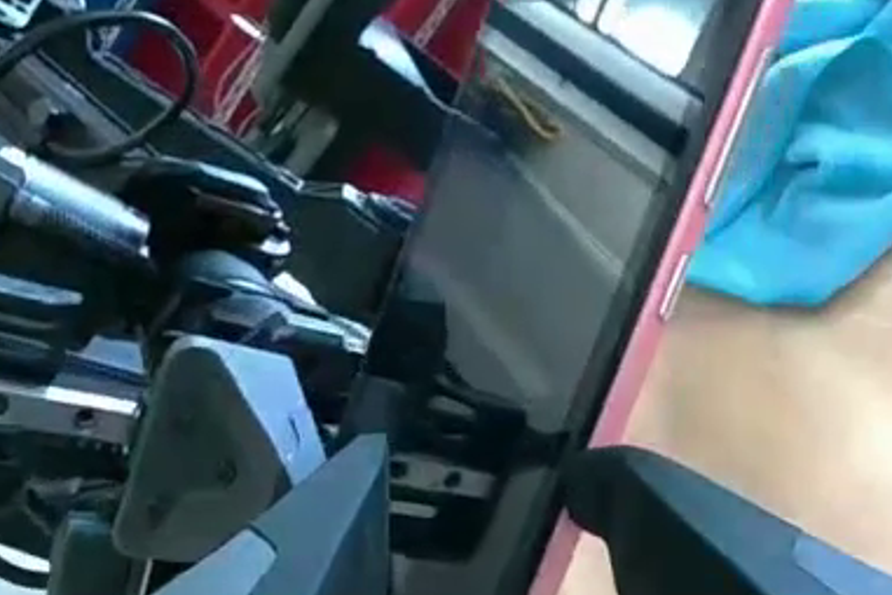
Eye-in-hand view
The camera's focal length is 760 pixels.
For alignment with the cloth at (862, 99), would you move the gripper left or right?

Horizontally, the cloth at (862, 99) is offset from the gripper to the right.

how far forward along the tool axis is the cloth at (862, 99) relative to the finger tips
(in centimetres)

The forward offset of the cloth at (862, 99) from the gripper's fingertips along the tool axis is 26.1 cm.

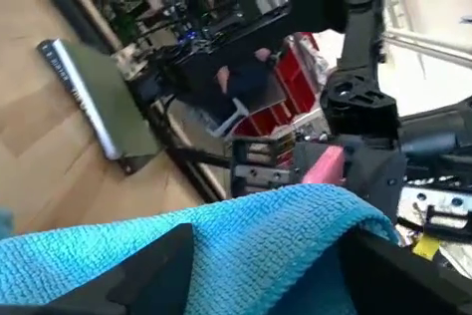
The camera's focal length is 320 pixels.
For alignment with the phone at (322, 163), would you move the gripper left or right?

Horizontally, the phone at (322, 163) is offset from the gripper to the right.

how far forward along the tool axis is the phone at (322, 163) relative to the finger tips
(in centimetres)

The forward offset of the phone at (322, 163) from the gripper's fingertips along the tool axis is 9.5 cm.

